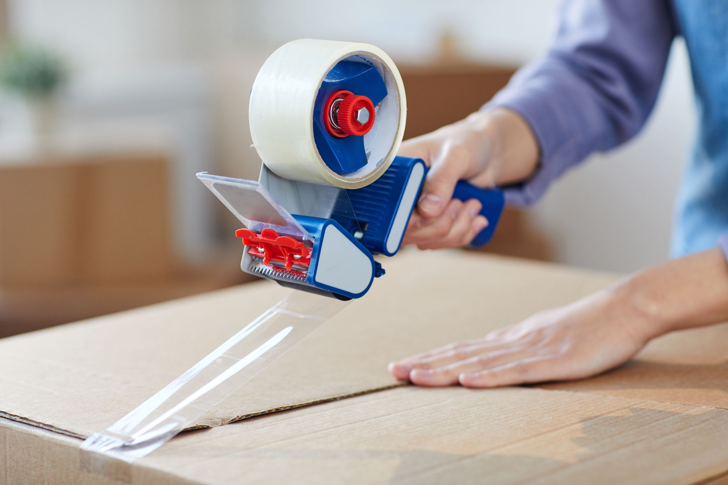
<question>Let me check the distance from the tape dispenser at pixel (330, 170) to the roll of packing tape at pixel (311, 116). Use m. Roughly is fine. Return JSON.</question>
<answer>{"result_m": 0.05}</answer>
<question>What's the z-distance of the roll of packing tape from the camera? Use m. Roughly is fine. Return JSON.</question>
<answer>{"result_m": 0.79}</answer>
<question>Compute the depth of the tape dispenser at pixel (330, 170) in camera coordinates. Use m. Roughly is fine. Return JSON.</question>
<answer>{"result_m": 0.82}</answer>
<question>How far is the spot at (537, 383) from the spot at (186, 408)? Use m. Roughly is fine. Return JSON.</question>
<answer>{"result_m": 0.30}</answer>
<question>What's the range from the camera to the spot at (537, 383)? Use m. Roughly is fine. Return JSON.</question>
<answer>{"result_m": 0.96}</answer>
